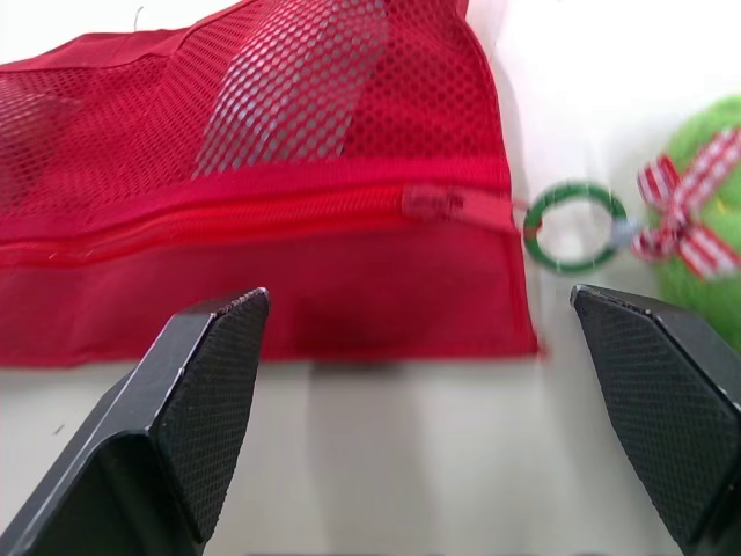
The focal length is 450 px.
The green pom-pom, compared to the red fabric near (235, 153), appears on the right side in the image.
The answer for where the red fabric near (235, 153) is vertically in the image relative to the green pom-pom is up.
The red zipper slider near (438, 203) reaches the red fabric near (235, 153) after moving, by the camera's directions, 51 millimeters left, 17 millimeters up and 21 millimeters forward.
